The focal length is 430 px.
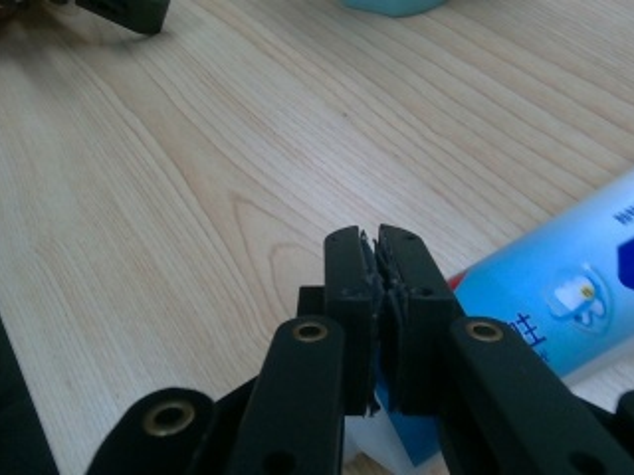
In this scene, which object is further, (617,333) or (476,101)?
(476,101)

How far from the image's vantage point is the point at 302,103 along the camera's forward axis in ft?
0.620

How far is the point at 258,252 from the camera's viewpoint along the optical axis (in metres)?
0.161

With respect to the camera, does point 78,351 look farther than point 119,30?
No

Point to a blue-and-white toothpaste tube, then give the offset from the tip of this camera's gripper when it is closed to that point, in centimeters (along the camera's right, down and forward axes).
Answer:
(607,287), offset (5.9, 0.6, -0.9)

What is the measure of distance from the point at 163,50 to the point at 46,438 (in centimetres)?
18.3

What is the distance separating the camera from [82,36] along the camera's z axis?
0.247m

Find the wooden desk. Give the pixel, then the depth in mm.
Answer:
(159,198), 182 mm

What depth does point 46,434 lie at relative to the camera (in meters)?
0.148

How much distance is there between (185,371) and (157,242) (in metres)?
0.054

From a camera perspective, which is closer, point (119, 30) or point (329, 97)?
point (329, 97)

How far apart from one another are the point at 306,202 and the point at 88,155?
11.2 cm

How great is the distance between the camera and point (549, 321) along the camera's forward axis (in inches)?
3.60

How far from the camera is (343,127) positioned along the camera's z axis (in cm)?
17.8

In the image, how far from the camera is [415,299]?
0.075 metres

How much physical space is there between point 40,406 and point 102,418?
0.025 m

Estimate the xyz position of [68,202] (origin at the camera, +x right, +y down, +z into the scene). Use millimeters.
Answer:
(-109, -15, 192)

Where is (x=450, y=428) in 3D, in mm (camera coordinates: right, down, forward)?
(22, 32, 70)

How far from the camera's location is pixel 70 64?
0.238 meters
